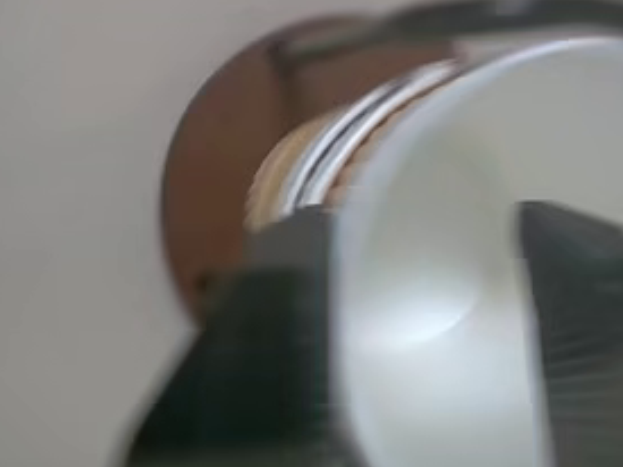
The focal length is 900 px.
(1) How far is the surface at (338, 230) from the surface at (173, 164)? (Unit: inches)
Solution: 6.2
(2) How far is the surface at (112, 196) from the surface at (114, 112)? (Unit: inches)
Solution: 0.9
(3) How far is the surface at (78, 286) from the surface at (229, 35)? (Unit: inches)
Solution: 3.1
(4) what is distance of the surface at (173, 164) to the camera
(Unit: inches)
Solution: 9.5
